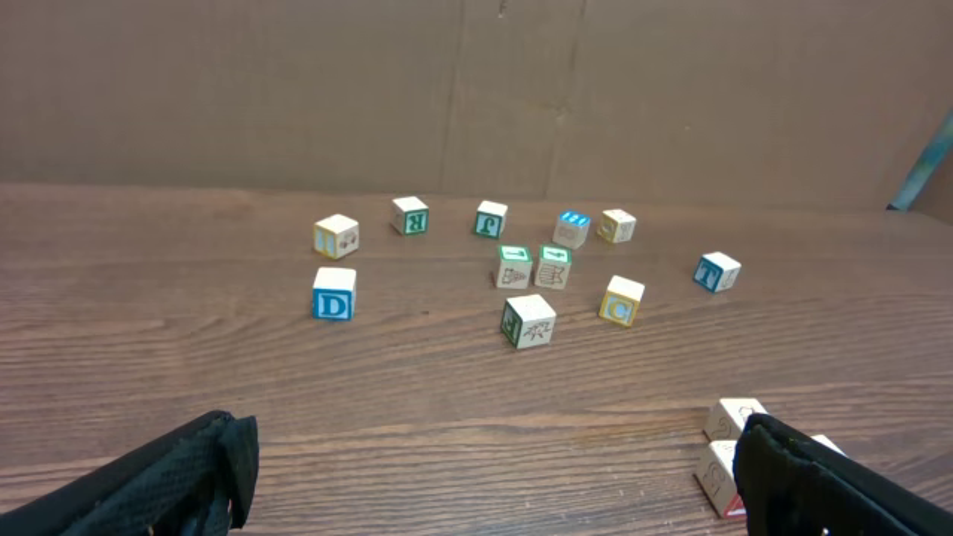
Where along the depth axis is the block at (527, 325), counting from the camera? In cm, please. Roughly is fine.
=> 37
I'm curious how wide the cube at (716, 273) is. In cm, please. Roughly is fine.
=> 4
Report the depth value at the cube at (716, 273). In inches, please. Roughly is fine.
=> 20
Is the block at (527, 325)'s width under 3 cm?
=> No.
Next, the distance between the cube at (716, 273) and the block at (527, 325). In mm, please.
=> 250
